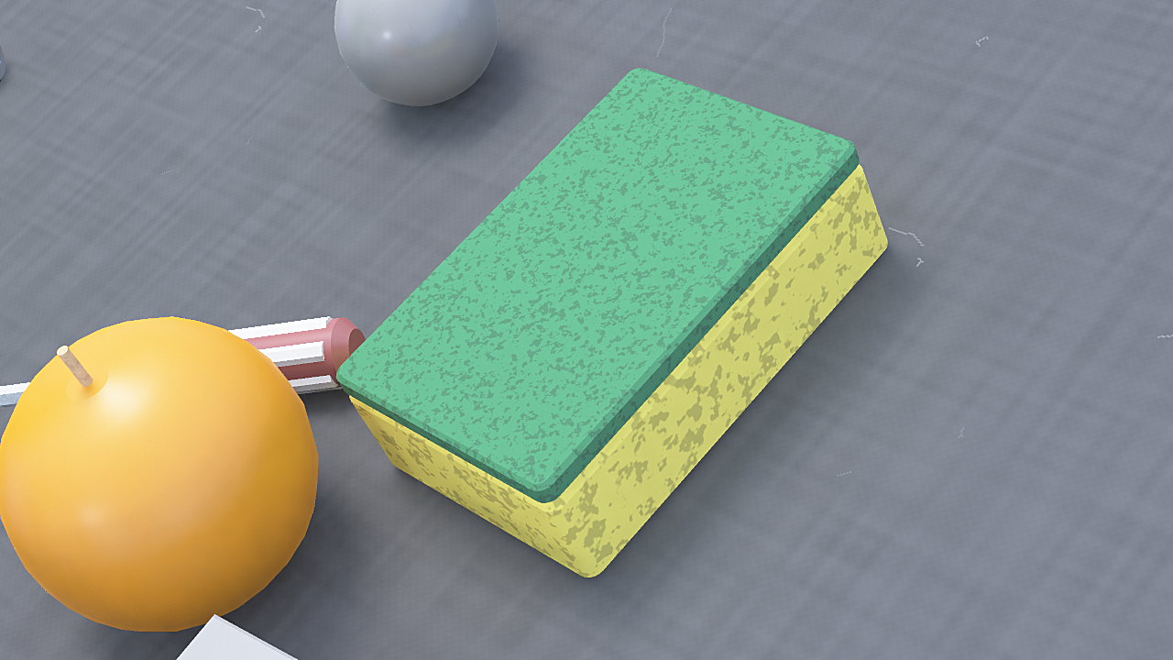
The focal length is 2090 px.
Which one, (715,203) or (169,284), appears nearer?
(715,203)

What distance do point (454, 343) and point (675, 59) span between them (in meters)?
0.127

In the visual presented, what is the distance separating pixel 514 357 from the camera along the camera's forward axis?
0.434m

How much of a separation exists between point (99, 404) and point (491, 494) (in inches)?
3.22

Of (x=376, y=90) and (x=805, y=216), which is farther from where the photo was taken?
(x=376, y=90)

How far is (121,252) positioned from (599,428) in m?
0.199

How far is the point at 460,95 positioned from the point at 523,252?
4.41 inches

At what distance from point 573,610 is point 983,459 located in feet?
0.290

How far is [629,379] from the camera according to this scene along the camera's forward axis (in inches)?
16.49

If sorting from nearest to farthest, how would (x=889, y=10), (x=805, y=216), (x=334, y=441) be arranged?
(x=805, y=216) → (x=334, y=441) → (x=889, y=10)

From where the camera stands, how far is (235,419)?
42.7 centimetres

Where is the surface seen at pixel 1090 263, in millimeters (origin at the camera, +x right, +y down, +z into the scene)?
(107, -14, 442)

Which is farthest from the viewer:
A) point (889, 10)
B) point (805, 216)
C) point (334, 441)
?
point (889, 10)

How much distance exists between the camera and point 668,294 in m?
0.431

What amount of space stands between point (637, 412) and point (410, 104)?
0.154 metres

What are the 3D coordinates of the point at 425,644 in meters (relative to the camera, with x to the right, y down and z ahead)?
(-0.033, 0.066, 0.435)

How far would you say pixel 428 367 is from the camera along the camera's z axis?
0.441 metres

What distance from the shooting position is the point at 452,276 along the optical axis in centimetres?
45.8

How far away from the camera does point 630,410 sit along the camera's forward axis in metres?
0.418

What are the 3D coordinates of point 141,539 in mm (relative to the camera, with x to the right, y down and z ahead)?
(-89, 42, 418)

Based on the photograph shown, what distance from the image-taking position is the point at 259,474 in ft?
1.403

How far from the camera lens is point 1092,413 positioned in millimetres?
416

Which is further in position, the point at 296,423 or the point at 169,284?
the point at 169,284
